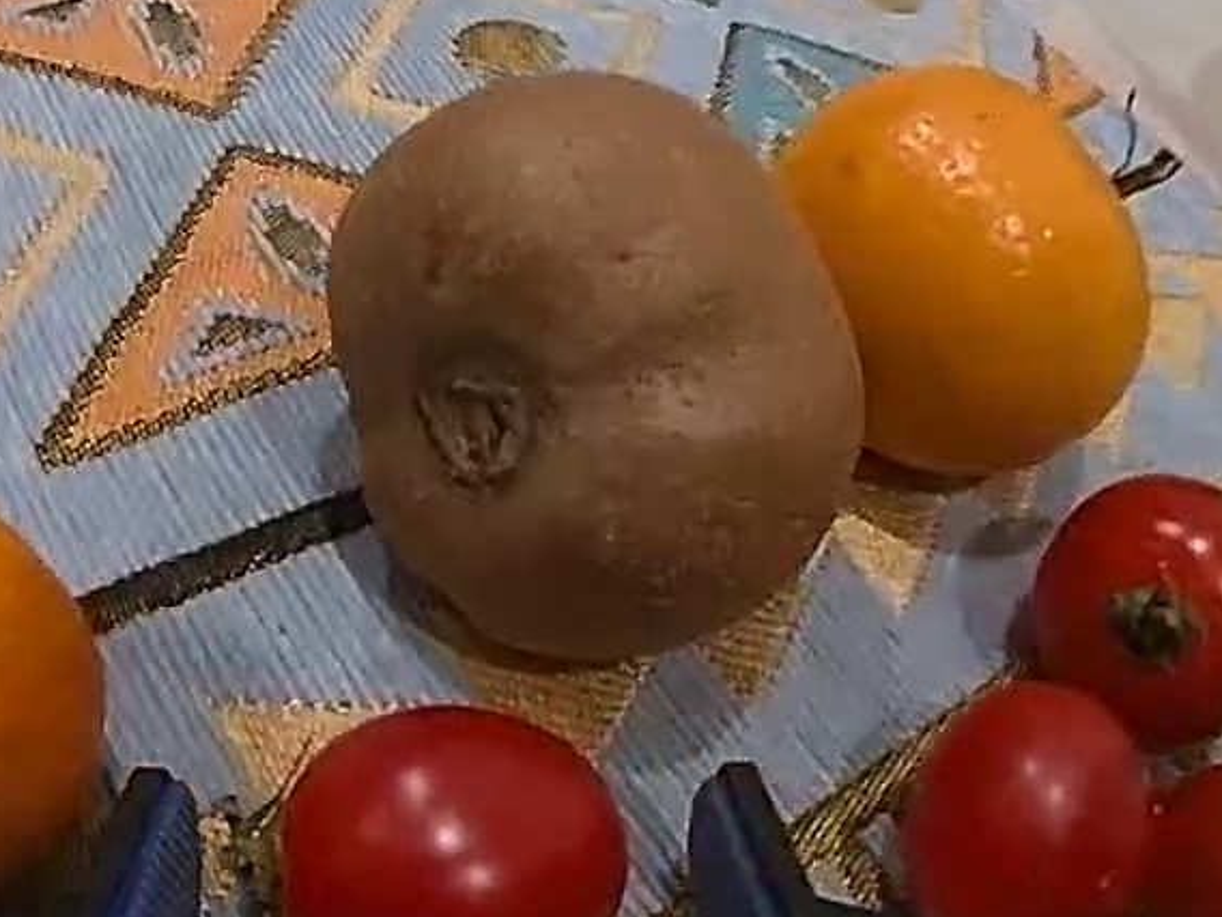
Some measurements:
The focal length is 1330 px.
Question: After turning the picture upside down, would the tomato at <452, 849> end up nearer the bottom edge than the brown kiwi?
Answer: no

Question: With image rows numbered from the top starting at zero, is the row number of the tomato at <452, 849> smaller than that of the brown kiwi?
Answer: no

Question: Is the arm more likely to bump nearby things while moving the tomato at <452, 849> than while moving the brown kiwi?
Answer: no

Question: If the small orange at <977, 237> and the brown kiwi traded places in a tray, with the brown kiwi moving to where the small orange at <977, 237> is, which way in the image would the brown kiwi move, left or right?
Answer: right

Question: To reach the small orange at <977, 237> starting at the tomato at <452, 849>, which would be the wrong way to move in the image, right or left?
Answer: left

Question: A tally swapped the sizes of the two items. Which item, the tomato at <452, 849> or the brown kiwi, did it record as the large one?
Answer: the tomato

